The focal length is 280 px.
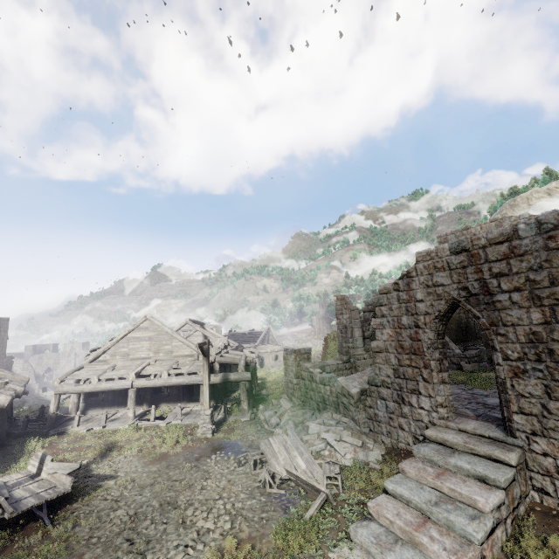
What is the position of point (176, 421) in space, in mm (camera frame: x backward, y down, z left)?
(-16000, 8125, 5875)

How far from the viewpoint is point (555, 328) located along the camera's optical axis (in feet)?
23.4

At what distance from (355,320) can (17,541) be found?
1764cm

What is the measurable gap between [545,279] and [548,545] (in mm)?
6015

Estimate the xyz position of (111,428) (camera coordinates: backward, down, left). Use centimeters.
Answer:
(-1595, 850, 959)

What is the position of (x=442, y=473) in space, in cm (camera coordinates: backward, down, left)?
(-763, 531, -445)

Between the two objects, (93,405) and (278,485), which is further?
(93,405)

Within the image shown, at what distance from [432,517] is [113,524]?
28.3 feet

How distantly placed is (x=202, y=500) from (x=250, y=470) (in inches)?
82.9

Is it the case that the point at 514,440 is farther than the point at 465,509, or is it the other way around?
the point at 514,440

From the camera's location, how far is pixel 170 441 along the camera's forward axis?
1384 cm

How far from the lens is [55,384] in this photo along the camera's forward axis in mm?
16609

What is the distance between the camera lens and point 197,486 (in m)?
9.67

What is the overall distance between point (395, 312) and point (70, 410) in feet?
67.5

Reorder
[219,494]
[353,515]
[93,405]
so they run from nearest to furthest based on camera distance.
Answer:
[353,515] → [219,494] → [93,405]

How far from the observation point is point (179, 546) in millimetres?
7078

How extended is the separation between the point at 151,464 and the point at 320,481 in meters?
7.12

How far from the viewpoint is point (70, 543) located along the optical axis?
7395 mm

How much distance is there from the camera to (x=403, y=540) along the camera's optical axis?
649 cm

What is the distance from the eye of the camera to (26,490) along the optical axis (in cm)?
895

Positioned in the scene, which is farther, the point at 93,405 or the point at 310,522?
the point at 93,405

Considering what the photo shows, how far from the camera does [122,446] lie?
44.5 feet

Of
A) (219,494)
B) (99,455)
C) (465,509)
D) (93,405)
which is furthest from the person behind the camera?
(93,405)
